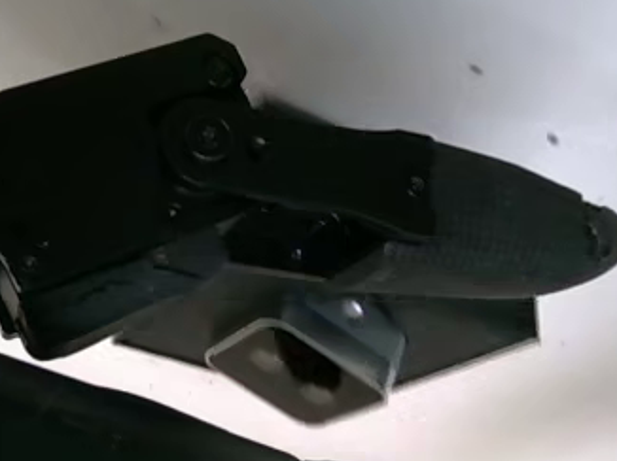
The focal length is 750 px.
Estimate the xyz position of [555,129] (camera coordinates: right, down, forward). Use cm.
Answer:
(6.0, -2.4, 18.7)

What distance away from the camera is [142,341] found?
0.217 metres

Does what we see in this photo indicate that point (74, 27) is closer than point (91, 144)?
No

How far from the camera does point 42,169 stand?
78 millimetres

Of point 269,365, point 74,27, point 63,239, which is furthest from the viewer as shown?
point 269,365

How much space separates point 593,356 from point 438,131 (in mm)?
156

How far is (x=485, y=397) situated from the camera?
349 mm

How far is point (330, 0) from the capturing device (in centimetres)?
15.5

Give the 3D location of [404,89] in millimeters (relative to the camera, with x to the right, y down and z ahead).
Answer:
(22, -32, 177)

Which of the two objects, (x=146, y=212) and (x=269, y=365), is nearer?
(x=146, y=212)

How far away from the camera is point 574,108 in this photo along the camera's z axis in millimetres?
180

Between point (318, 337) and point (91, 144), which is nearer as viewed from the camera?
point (91, 144)

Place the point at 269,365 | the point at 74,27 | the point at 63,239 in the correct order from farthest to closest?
the point at 269,365, the point at 74,27, the point at 63,239

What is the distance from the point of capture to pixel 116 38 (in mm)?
166

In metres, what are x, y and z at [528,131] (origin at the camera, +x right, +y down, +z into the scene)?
(0.053, -0.024, 0.187)

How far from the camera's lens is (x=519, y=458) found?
43.2 cm

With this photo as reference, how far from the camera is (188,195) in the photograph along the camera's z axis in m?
0.085

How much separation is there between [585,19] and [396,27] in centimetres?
3.8

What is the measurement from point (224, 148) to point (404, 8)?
8.4cm

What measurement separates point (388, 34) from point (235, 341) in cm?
9.0

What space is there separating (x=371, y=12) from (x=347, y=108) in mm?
30

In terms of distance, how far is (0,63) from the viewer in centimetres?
17.5
